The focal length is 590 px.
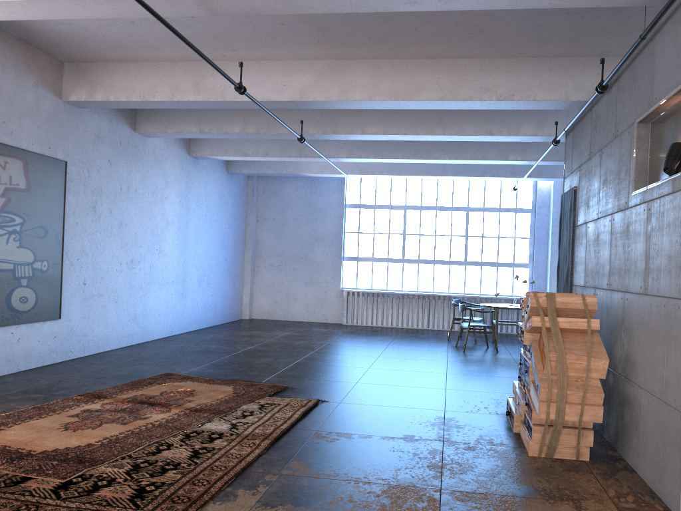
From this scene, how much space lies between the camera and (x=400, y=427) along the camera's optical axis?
17.6ft

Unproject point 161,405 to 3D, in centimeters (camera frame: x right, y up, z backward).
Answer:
(-197, -132, -569)

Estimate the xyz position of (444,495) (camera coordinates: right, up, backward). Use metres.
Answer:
(0.51, -1.46, -3.80)

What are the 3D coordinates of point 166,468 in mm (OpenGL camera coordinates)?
(-1361, -1366, -4031)

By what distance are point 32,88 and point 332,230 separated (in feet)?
27.2

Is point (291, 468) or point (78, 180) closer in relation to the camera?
point (291, 468)

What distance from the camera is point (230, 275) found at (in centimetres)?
1392

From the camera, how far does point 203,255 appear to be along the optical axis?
12.4 m

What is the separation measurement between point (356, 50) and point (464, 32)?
4.34ft

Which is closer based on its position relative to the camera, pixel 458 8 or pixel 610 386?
pixel 458 8

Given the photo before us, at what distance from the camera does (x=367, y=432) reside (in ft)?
16.9

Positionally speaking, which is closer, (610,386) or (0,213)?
(610,386)

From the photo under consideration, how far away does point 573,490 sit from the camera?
3.99m

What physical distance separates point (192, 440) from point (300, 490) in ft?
4.26

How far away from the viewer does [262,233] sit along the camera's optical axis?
49.3 ft

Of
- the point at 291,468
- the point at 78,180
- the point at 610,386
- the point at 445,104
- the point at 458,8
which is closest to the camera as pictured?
the point at 291,468

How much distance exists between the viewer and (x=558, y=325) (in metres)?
4.66

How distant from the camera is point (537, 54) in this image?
676cm

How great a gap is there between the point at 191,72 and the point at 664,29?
5.50 metres

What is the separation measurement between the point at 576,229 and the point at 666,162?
115 inches

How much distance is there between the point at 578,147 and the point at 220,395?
5.00 metres

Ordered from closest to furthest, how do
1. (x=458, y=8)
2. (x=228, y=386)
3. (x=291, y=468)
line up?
(x=291, y=468)
(x=458, y=8)
(x=228, y=386)

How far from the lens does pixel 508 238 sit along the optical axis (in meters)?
14.2
